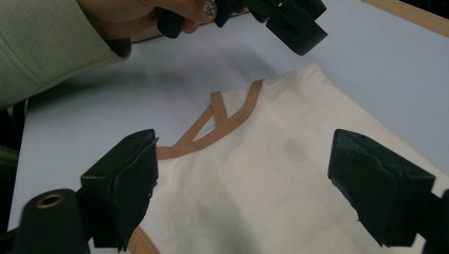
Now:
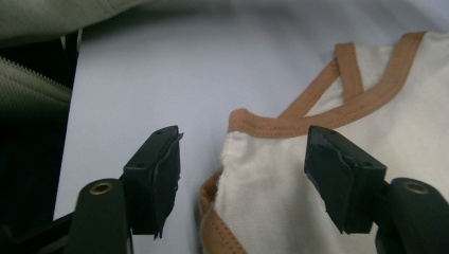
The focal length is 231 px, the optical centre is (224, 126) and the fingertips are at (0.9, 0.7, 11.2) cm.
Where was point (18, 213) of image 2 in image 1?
out of view
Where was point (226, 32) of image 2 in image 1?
[139, 93]
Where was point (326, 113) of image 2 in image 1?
[205, 137]
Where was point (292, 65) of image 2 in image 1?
[183, 111]
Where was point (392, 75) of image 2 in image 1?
[245, 108]
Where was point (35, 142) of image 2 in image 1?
out of view
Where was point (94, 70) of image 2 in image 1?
[40, 131]
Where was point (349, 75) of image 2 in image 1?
[219, 112]
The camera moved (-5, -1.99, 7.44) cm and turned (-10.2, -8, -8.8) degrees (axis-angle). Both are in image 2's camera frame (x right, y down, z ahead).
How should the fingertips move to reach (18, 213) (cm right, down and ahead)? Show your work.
Match in image 1: out of view, so can't triangulate
Estimated depth: about 14.6 cm
Right of the camera = (x - centre x) * depth / focal length = (18 - 224) * 14.6 / 231 = -13.0 cm
Down from the camera = (y - centre y) * depth / focal length = (213 - 126) * 14.6 / 231 = 5.5 cm
From the fingertips = (right, down, depth) - fingertips = (-13.0, 5.5, 14.6) - (0.9, 0.7, 11.2) = (-13.9, 4.8, 3.4) cm
Would the fingertips close on that exact spot? no
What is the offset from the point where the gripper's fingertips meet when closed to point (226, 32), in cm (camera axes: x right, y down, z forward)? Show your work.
Match in image 1: (139, 93)
Lens distortion: small
With the camera's turn undone = (139, 93) rotated by (10.2, 8, 8.8) degrees = (180, 41)
Shift in x = 180 - 226 = -46 px
Pixels from centre = 180 - 224 = -44 px
Depth = (focal length * move right - pixels from centre * move ahead) / shift = (231 * (-5) - (-44) * 7.44) / (-46) = (-1155 - (-327.36)) / (-46) = -827.64 / (-46) = 18.0 cm
Right of the camera = (x - centre x) * depth / focal length = (226 - 224) * 18.0 / 231 = 0.2 cm
Down from the camera = (y - centre y) * depth / focal length = (32 - 126) * 18.0 / 231 = -7.3 cm
From the fingertips = (right, down, depth) - fingertips = (0.2, -7.3, 18.0) - (0.9, 0.7, 11.2) = (-0.7, -8.0, 6.8) cm
Would the fingertips close on that exact spot? no
